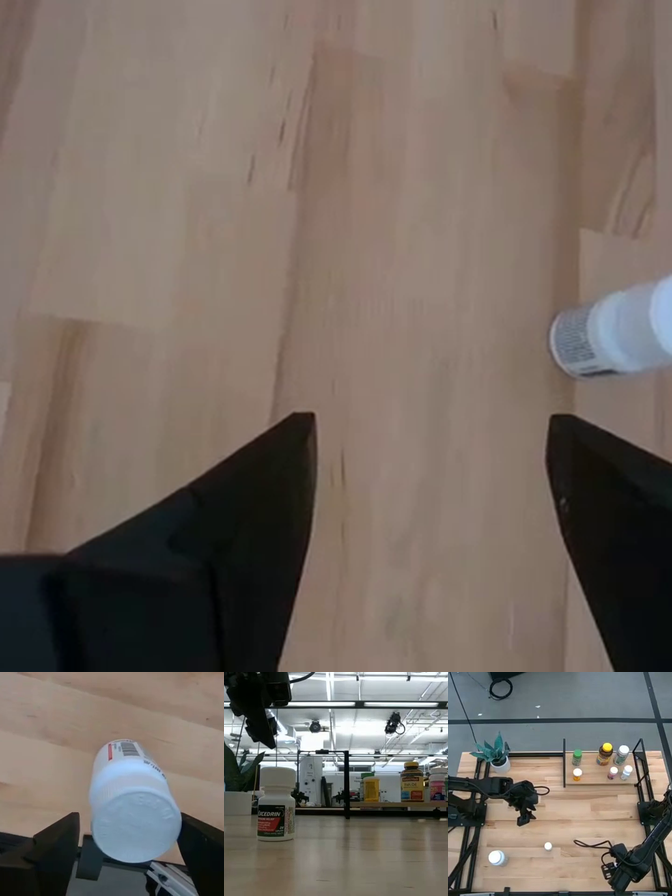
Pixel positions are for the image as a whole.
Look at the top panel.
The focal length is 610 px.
(1) Measure the sideways offset of the small bottle at (636, 327) from the jaws. (Unit: inches)
Solution: 3.3 in to the right
(2) Advance the TCP 6.7 in along its approach direction: would it remain short of the small bottle at (636, 327)? (Y/N)
Solution: N
